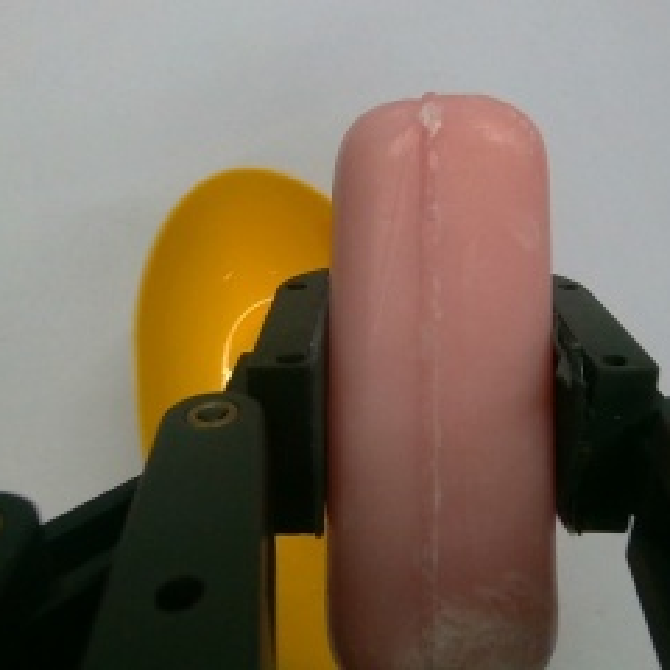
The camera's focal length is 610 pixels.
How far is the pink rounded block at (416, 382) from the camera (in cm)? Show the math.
Physical size ≈ 3.1 cm
Edge pixels: (330, 382), (551, 382)
Apparent size = 551 − 330 = 221 px
Distance from the camera = focal length × physical size ÷ apparent size = 610 × 3.1 ÷ 221 = 8.6 cm
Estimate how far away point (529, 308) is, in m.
0.085
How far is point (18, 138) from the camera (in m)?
0.215
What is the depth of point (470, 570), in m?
0.079
